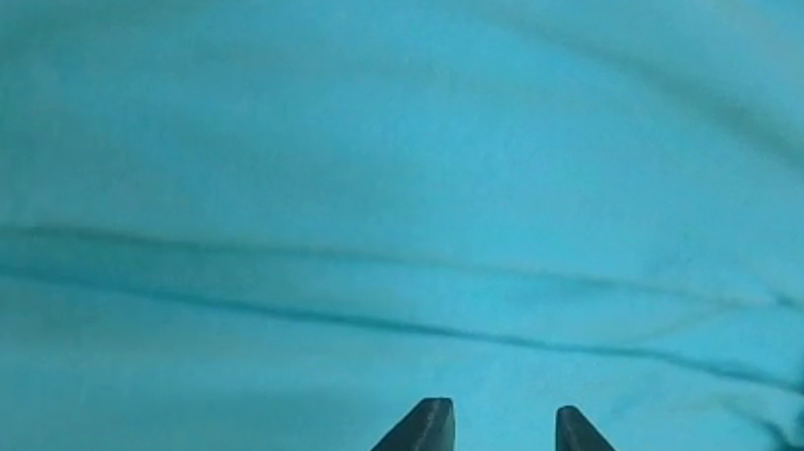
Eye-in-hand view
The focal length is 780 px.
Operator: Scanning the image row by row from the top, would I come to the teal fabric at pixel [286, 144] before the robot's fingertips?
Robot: Yes.
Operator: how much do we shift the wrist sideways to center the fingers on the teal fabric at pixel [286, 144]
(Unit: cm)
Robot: 4.8 centimetres left.
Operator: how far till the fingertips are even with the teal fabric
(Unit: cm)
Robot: Around 5.9 centimetres.
